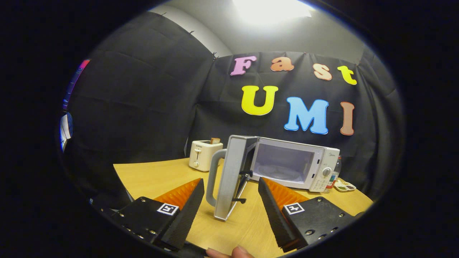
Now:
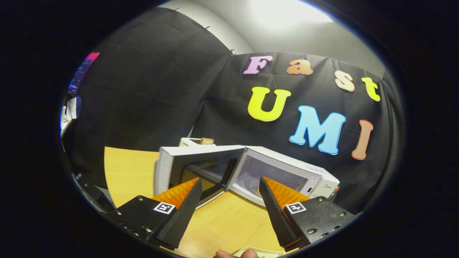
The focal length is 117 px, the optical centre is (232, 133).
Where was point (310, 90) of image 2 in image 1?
[293, 84]
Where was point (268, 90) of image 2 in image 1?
[257, 87]
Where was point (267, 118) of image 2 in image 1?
[261, 112]
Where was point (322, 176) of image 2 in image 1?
[324, 148]
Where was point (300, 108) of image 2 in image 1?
[288, 99]
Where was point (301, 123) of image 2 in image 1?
[292, 112]
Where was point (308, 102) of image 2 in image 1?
[294, 93]
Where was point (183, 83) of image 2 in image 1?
[174, 89]
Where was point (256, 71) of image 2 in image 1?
[243, 71]
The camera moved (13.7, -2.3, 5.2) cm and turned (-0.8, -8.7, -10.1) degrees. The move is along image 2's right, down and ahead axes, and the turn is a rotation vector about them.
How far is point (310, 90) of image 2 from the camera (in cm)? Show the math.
In image 1: (293, 84)
Lens distortion: too large to triangulate
Estimated depth ≈ 61.0 cm
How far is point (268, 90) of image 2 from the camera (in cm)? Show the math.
In image 1: (257, 87)
Lens distortion: too large to triangulate
Estimated depth ≈ 77.2 cm
